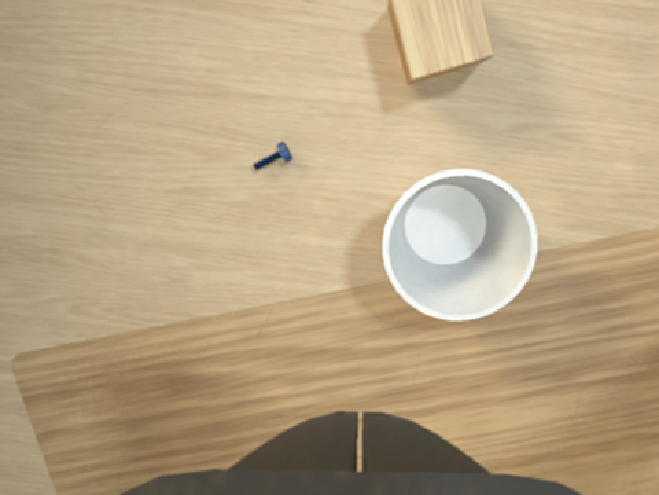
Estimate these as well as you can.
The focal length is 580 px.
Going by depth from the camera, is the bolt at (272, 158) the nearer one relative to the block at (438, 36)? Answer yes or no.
no
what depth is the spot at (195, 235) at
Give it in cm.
about 43.8 cm
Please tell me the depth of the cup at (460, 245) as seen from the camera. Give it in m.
about 0.418 m
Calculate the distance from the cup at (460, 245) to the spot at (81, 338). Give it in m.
about 0.297 m
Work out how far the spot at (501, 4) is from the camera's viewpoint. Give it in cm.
about 38.7 cm
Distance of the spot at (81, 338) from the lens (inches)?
about 18.2 in
